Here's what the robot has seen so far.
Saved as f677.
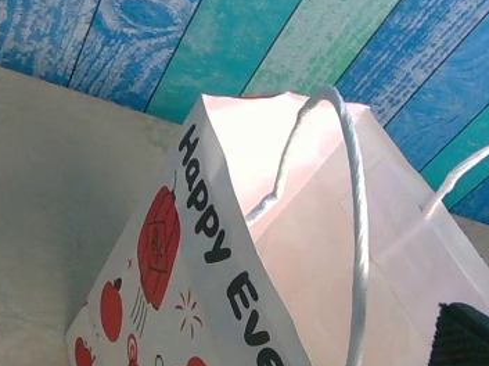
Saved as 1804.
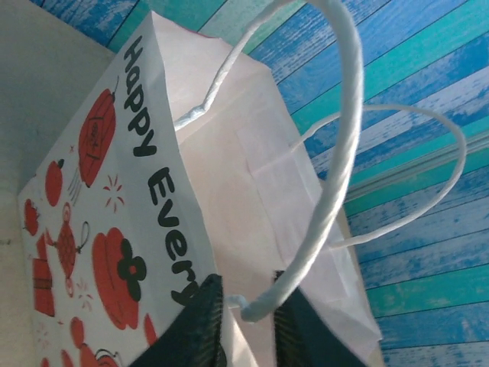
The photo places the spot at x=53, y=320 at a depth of 22.7 centimeters.
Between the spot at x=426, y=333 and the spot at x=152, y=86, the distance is 92.1 centimeters.
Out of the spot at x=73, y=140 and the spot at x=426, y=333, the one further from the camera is the spot at x=426, y=333.
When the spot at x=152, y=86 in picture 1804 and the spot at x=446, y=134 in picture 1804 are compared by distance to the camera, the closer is the spot at x=152, y=86 in picture 1804.
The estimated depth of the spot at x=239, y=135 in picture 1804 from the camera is 25.6 centimeters.
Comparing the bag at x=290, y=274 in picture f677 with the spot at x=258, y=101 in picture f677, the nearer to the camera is the spot at x=258, y=101 in picture f677.
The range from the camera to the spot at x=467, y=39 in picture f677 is 61.6 centimeters.
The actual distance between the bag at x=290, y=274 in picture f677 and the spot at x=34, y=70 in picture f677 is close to 39.1 centimeters.
